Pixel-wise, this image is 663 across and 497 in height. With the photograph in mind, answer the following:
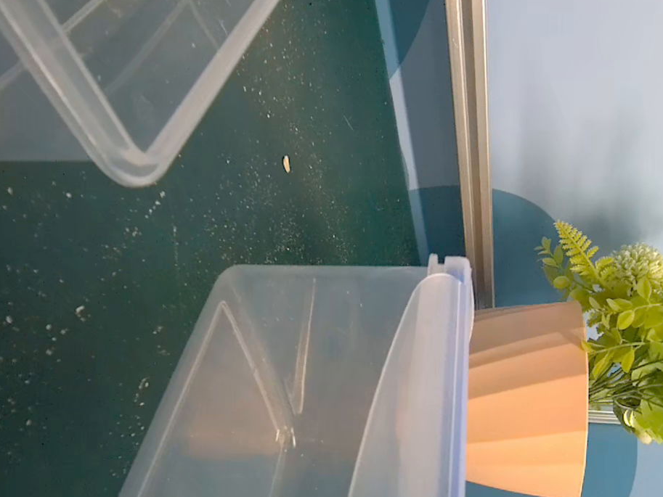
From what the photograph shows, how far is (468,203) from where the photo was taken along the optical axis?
0.474 meters

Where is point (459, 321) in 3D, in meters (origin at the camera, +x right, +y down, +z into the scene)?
(0.035, 0.019, 0.129)

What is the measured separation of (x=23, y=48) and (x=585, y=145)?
463 millimetres

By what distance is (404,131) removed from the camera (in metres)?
0.470

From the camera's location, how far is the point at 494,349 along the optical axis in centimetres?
42.8

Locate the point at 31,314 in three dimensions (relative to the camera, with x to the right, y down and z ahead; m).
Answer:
(-0.073, 0.016, 0.127)

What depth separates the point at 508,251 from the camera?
0.541 m

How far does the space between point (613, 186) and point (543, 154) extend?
0.259ft

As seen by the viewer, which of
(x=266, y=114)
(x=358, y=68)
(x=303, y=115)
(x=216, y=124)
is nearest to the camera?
(x=216, y=124)

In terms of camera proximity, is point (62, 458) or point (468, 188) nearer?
point (62, 458)

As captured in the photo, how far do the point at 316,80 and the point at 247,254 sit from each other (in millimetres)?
121

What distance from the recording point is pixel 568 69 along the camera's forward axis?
411mm

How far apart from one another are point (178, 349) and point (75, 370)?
0.041 m

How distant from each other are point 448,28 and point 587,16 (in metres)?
0.111

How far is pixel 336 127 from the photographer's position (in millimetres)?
320

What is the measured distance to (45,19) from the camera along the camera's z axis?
0.278 feet

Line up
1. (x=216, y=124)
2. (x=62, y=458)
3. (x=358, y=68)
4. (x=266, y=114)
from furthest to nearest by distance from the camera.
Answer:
(x=358, y=68), (x=266, y=114), (x=216, y=124), (x=62, y=458)

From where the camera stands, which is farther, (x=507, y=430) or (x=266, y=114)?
(x=507, y=430)

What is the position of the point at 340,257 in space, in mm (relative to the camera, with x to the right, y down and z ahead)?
(8, 8, 326)

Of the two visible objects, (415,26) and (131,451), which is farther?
(415,26)

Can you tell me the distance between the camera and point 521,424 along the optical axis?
39.2cm

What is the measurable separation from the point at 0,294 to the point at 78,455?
46 millimetres

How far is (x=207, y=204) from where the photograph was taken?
0.638ft
